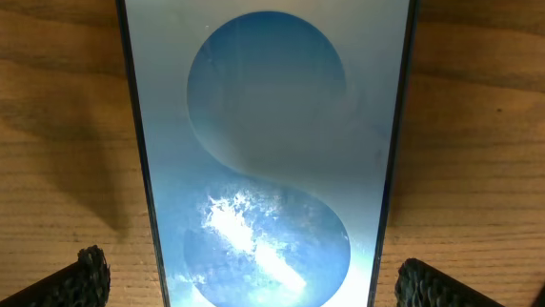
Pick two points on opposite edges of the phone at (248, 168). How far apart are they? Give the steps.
True size ≈ 7.5 cm
Opposite edges: (143, 168), (393, 168)
Apparent size = 393 - 143 = 250 px
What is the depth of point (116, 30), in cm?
8.6
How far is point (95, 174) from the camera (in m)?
0.102
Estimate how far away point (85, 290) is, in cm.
9.0
